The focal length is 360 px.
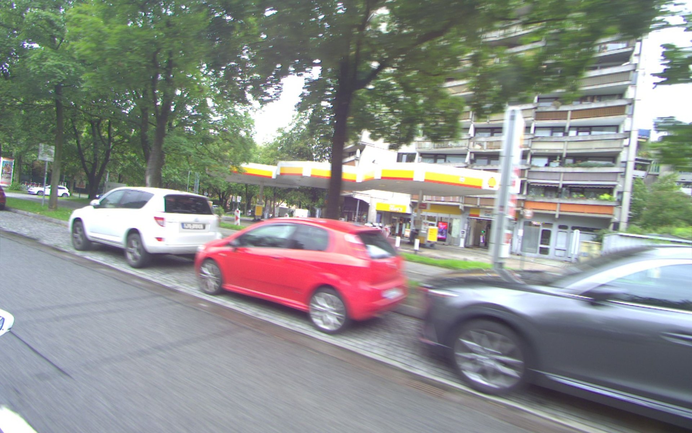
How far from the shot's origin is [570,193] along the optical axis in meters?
33.5

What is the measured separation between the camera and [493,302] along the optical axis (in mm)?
3662

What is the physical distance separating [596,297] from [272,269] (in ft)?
13.2

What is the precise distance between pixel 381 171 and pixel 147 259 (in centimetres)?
1713

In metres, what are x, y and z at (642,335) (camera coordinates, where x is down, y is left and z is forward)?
(0.89, -2.50, 3.02)

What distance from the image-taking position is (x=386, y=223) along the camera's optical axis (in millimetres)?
41568

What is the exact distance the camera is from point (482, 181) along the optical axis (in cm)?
2236

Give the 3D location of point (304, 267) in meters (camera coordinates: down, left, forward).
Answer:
(0.57, 0.62, 5.08)

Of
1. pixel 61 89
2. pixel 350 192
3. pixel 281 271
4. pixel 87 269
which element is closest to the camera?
pixel 281 271

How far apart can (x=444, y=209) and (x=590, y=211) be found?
43.4ft

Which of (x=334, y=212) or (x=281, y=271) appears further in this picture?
(x=334, y=212)

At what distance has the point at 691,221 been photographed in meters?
22.8

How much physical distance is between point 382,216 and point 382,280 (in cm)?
3694

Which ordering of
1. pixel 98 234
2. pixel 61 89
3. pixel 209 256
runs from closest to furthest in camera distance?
pixel 209 256 → pixel 98 234 → pixel 61 89

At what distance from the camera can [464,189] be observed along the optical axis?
82.3 feet

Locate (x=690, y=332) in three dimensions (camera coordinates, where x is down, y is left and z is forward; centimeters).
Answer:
(82, -276, 286)

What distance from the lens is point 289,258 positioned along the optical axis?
525 cm

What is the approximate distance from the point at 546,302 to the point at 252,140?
878 inches

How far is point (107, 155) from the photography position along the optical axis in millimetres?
29287

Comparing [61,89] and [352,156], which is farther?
[352,156]

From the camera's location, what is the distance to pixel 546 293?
3516mm

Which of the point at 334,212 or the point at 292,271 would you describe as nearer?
the point at 292,271

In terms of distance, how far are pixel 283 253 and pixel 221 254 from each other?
1360 mm
